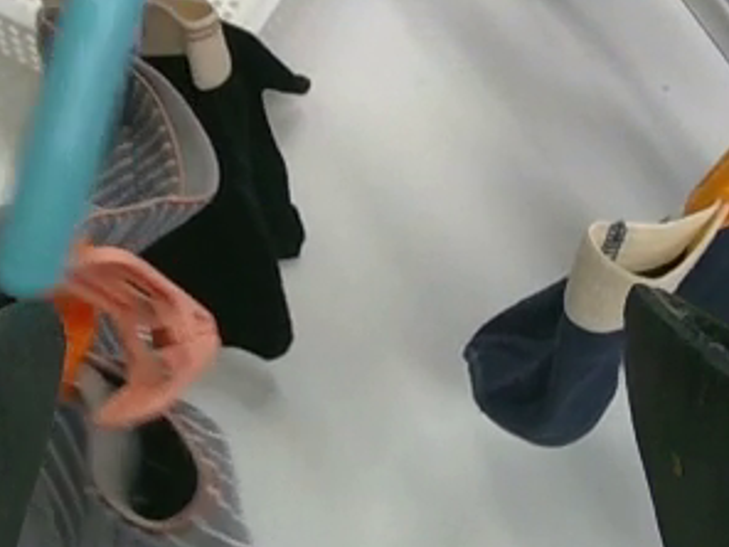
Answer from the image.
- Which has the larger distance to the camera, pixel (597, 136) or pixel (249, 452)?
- Pixel (597, 136).
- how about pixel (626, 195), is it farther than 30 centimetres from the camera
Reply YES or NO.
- YES.
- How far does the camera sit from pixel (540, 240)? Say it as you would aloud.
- Sixty-seven centimetres.
